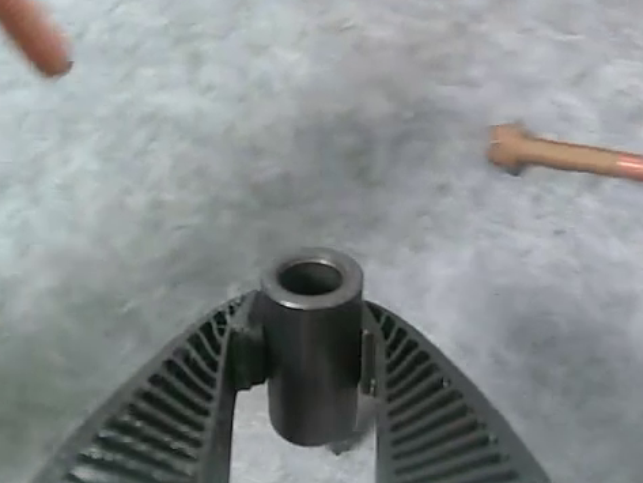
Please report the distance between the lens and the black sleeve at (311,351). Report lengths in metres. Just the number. 0.118
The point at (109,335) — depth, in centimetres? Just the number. 24.0
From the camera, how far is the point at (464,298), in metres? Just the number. 0.224
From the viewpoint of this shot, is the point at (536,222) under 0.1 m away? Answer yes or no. no
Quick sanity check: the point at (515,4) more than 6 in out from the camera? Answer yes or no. yes
